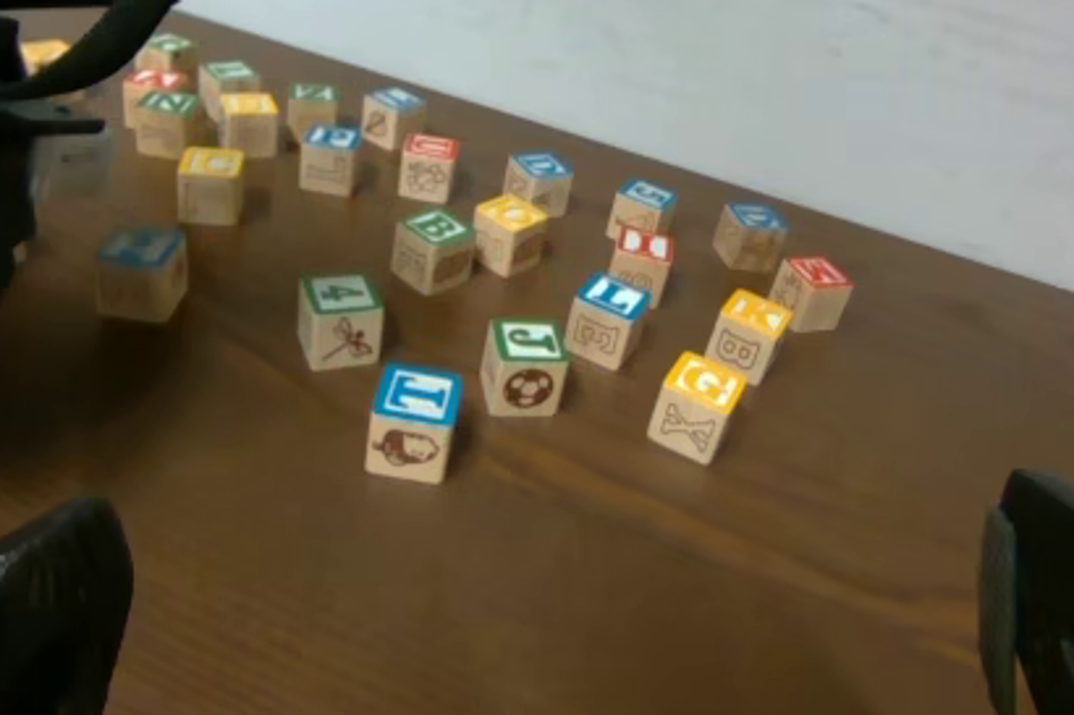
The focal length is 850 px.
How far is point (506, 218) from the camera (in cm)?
45.3
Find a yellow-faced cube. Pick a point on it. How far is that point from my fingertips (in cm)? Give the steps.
Where the fingertips would meet: pixel (542, 565), depth ≈ 9.5 cm
Yellow-faced cube: pixel (700, 391), depth ≈ 35.8 cm
Ahead = object depth − fingertip depth = 35.8 − 9.5 = 26.3 cm
Right of the fingertips ≈ 6.6 cm
Down from the fingertips ≈ 2.3 cm
Total distance = √(ahead² + right² + down²) = √(26.3² + 6.6² + 2.3²) = 27.2 cm
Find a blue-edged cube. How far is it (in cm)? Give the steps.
Position in the image: (415, 404)
Edges: (402, 476), (423, 369)
Span in the image = √((423 − 402)² + (476 − 369)²) = 109 px
Physical span ≈ 4.1 cm
Depth = focal length × physical span / span in the image = 850 × 4.1 / 109 = 32.0 cm
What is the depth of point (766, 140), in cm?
61.0
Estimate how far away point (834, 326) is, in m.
0.479
